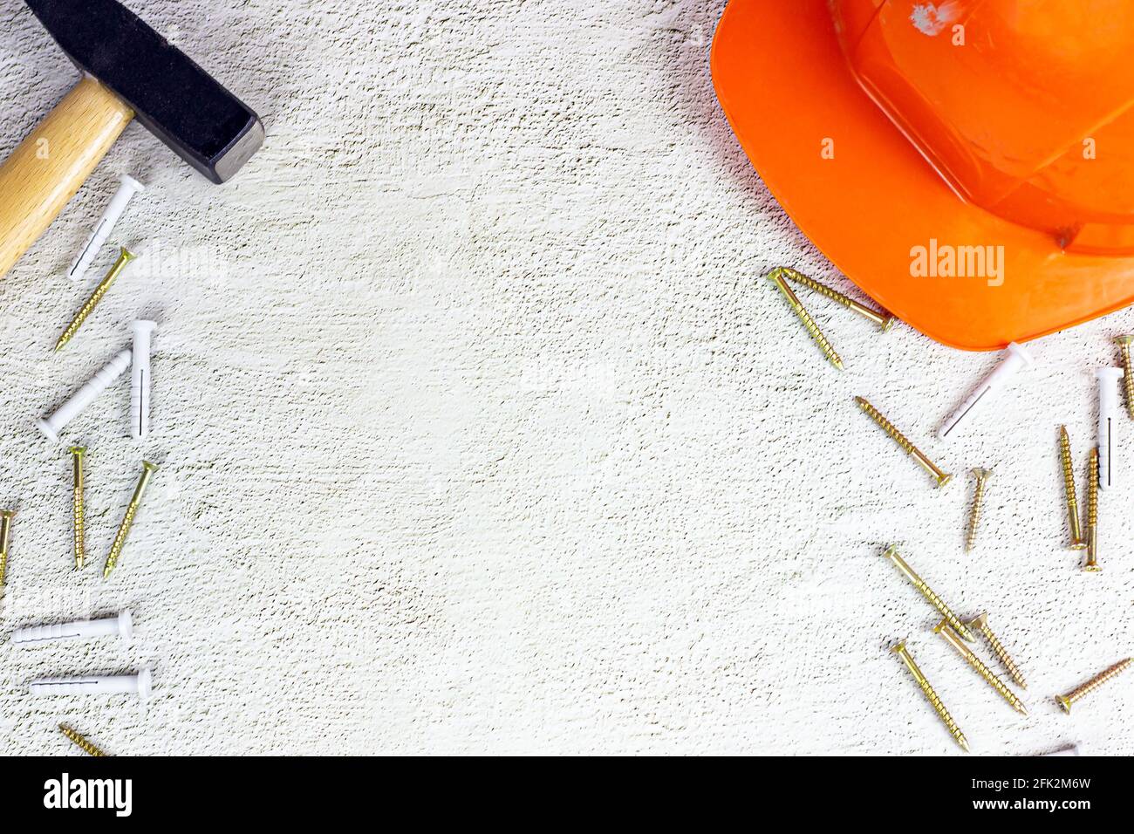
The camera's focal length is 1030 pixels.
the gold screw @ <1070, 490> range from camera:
41.1 centimetres.
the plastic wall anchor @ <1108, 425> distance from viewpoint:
41.0 centimetres.
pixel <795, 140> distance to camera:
38.9 centimetres.
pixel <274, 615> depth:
40.6 centimetres.
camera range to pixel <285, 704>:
40.7 centimetres.
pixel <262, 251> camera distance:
40.5 centimetres.
